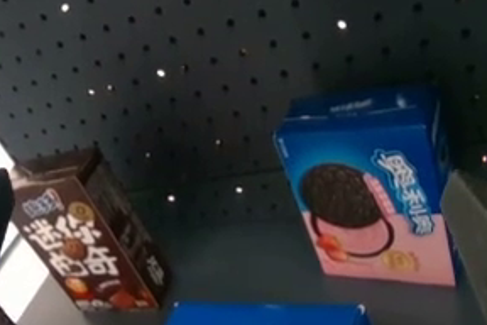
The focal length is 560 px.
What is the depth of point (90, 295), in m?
0.516
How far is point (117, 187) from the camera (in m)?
0.454
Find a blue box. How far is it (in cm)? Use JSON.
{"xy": [359, 139], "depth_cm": 33.1}
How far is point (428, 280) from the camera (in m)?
0.392
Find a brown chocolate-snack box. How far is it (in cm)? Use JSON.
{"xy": [73, 215], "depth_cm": 44.3}
